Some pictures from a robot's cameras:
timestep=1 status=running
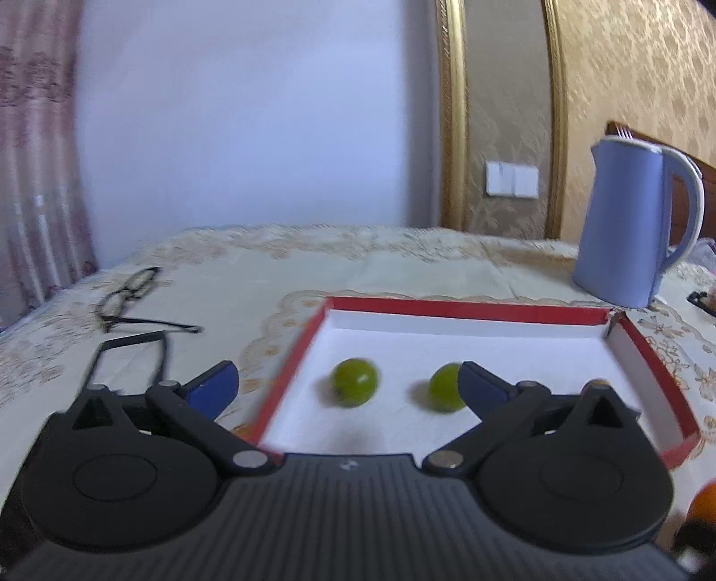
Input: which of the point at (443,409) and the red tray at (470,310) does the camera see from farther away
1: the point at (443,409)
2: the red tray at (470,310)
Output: 2: the red tray at (470,310)
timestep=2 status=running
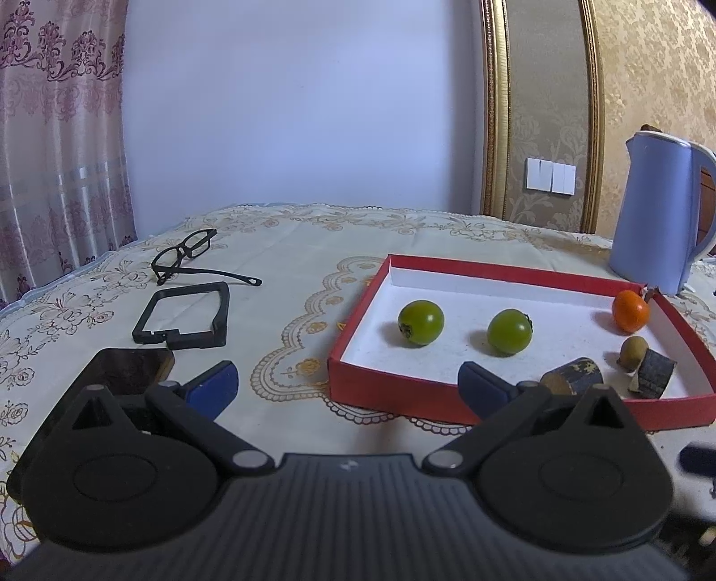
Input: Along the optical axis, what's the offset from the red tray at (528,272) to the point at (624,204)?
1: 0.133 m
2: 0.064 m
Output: 2: 0.064 m
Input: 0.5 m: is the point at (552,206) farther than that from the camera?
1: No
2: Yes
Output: 2: Yes
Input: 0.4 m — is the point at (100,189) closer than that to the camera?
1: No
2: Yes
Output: 1: No
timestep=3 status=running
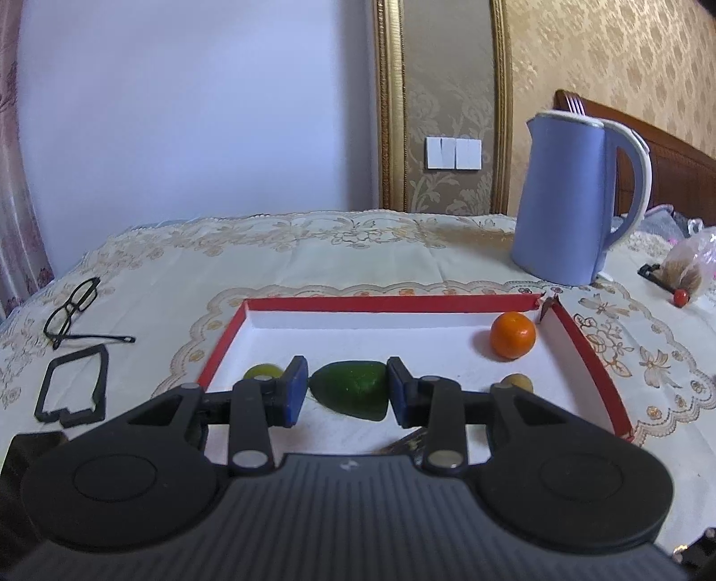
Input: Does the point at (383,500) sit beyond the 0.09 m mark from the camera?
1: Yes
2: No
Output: 2: No
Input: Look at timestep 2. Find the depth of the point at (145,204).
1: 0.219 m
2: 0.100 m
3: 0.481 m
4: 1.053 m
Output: 4: 1.053 m
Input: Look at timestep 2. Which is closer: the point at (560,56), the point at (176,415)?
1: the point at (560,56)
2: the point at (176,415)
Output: 2: the point at (176,415)
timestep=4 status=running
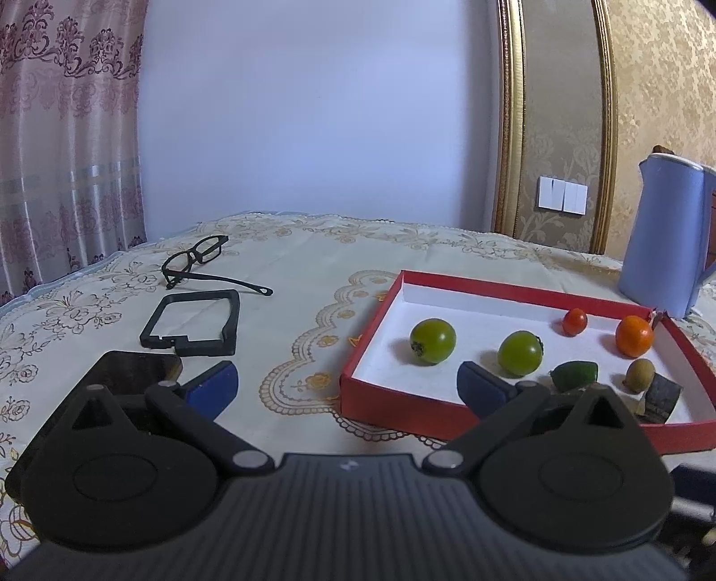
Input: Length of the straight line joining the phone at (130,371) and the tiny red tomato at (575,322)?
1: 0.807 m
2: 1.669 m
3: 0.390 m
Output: 3: 0.390 m
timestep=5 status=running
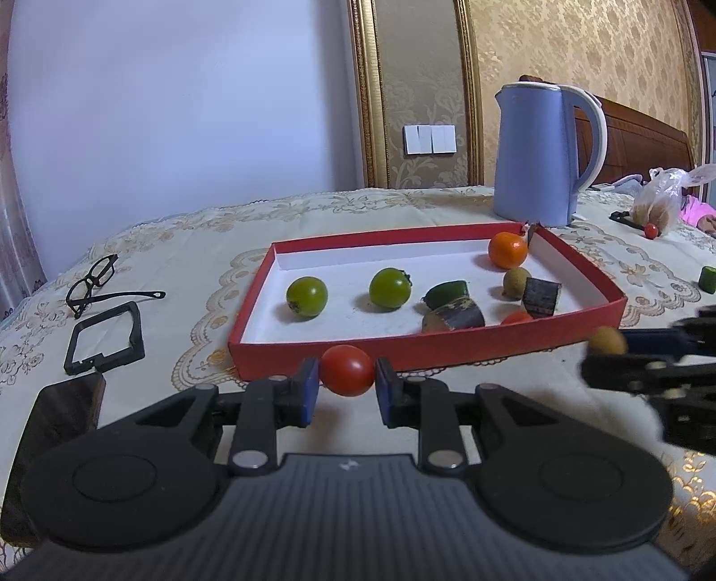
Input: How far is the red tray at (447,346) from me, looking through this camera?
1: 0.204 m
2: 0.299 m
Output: 1: 0.204 m
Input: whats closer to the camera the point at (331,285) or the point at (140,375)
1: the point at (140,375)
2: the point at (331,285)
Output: 1: the point at (140,375)
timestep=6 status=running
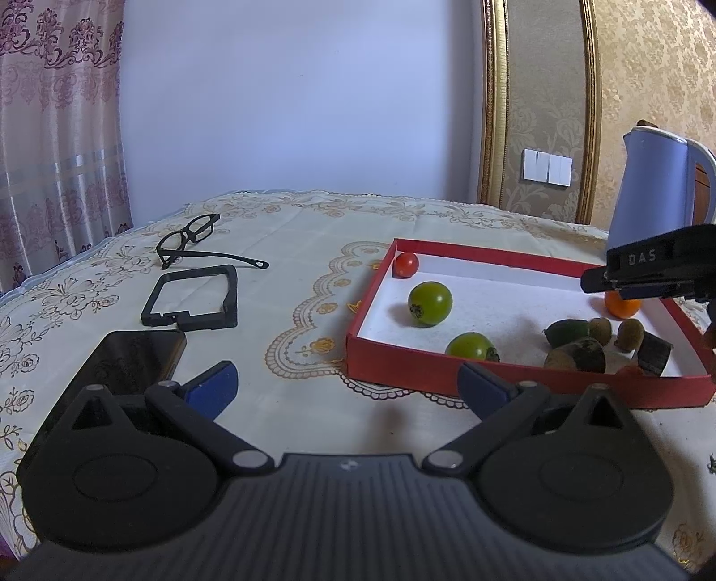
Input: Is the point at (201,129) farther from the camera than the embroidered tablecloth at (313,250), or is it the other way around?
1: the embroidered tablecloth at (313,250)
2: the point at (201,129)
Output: 2: the point at (201,129)
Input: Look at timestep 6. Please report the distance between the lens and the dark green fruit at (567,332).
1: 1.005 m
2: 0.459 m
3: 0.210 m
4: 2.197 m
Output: 3: 0.210 m
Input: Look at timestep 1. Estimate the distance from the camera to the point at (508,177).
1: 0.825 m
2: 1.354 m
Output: 1: 0.825 m
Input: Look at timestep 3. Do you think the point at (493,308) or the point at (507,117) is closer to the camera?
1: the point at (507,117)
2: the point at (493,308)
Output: 2: the point at (493,308)
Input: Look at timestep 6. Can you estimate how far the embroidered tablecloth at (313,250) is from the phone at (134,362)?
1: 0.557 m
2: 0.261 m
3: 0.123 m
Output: 2: 0.261 m
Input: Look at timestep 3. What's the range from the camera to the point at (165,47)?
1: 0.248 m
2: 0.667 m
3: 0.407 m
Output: 2: 0.667 m
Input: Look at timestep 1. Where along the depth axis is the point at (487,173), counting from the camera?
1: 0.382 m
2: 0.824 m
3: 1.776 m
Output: 2: 0.824 m
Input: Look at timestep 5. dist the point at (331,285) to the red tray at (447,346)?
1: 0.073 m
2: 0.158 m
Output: 2: 0.158 m
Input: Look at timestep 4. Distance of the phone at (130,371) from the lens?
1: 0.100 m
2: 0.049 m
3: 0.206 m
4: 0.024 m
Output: 3: 0.206 m
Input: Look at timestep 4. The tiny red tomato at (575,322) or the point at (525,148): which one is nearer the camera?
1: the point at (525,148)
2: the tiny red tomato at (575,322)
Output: 2: the tiny red tomato at (575,322)
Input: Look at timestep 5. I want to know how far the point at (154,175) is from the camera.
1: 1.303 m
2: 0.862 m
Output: 2: 0.862 m
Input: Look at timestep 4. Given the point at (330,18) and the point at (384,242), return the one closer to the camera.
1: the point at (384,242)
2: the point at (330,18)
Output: 1: the point at (384,242)
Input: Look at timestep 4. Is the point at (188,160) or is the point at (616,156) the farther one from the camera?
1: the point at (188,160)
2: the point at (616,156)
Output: 1: the point at (188,160)
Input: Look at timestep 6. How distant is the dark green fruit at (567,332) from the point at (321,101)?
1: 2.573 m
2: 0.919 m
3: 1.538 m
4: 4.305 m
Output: 2: 0.919 m
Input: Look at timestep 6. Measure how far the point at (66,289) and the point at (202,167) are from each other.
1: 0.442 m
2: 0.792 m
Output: 2: 0.792 m
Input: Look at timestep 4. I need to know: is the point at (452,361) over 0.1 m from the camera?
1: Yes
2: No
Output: 1: Yes
